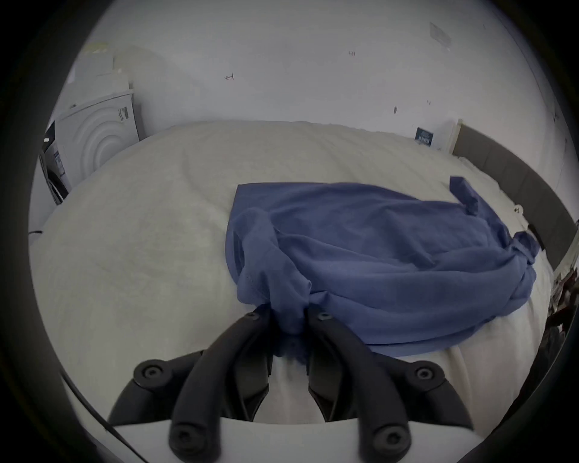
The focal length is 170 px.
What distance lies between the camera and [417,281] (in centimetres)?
11.7

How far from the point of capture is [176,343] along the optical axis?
85 millimetres

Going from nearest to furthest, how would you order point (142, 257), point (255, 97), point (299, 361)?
1. point (299, 361)
2. point (142, 257)
3. point (255, 97)

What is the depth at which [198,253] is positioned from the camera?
14.0 cm

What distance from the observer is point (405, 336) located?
9.3cm

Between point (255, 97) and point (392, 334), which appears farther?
point (255, 97)

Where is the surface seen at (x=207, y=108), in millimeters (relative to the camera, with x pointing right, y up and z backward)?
(-465, 704, -733)

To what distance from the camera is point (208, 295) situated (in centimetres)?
11.4

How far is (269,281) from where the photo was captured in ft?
0.379

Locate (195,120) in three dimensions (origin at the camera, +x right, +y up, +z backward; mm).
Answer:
(-557, 658, -768)

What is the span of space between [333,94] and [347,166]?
783mm

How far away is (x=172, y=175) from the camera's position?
0.241 metres

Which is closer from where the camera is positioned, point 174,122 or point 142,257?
point 142,257

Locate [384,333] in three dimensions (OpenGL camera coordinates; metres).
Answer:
(0.068, -0.073, -0.097)

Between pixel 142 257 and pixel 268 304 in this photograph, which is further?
pixel 142 257

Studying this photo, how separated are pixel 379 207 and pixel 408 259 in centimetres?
7.0

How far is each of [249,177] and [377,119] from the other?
1.029 metres

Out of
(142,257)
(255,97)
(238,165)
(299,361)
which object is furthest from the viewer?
(255,97)

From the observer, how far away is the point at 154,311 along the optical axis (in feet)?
0.316

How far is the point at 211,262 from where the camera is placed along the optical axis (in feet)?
0.441

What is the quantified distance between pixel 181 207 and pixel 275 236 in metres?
0.130

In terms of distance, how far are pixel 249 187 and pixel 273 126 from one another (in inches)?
19.59

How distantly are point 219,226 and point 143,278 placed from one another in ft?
0.303
